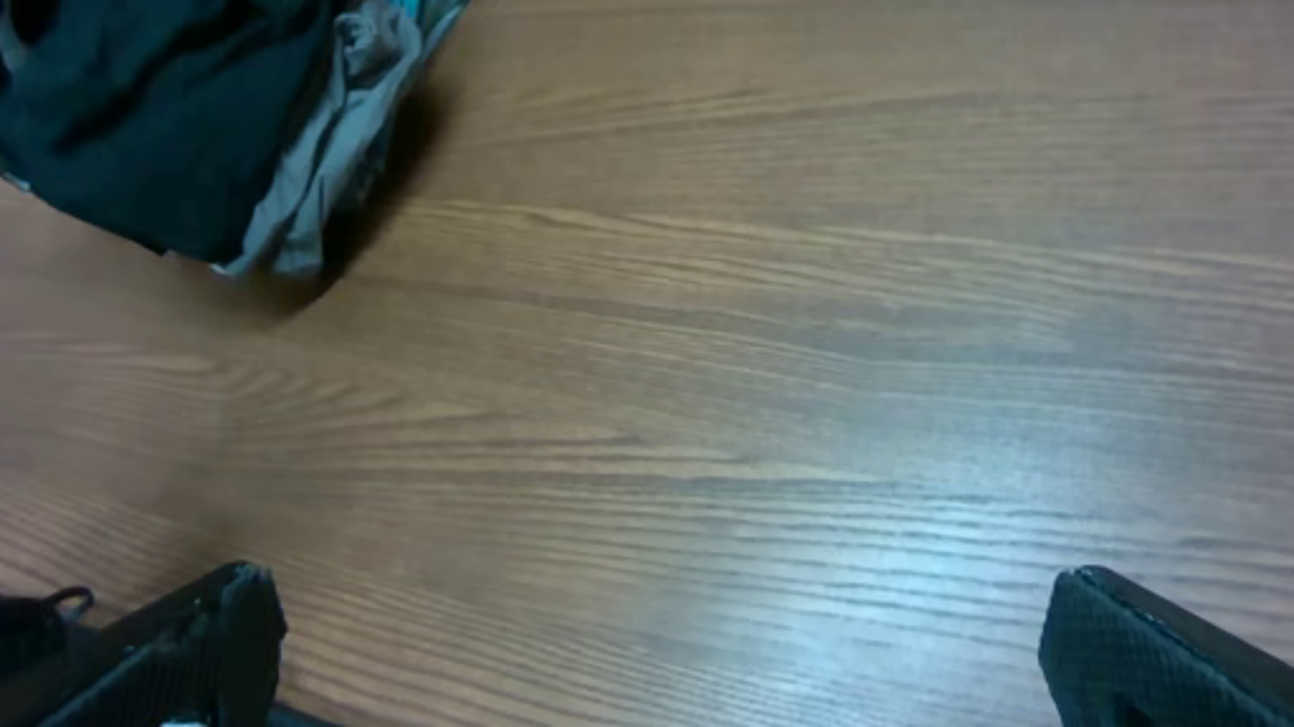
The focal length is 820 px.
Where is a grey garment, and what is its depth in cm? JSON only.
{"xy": [340, 145], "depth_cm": 59.7}
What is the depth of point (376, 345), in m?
0.62
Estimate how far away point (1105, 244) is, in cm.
49.0
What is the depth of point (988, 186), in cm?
53.2
